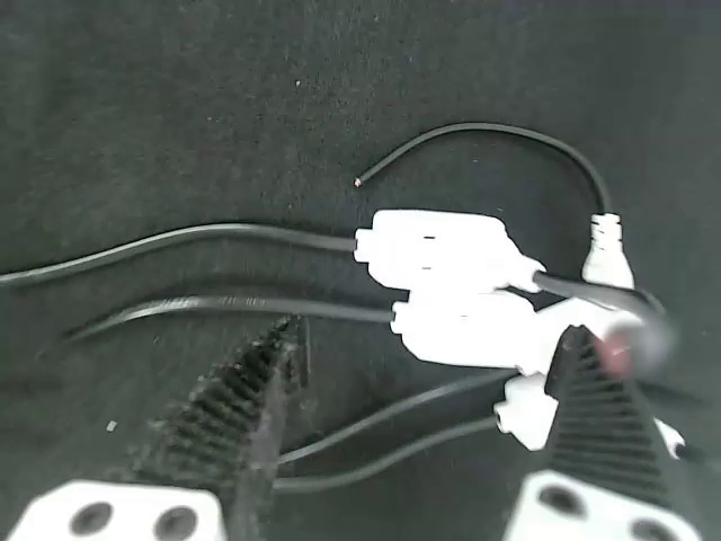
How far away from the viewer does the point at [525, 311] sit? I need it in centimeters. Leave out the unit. 20.8
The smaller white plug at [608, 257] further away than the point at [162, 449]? Yes
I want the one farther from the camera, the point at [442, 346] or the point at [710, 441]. point at [710, 441]
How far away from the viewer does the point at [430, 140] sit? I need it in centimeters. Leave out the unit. 20.5
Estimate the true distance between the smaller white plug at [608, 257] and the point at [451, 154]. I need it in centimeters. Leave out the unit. 8.4
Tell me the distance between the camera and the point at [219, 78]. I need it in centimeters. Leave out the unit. 18.2
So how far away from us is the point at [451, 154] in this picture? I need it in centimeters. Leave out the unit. 20.9
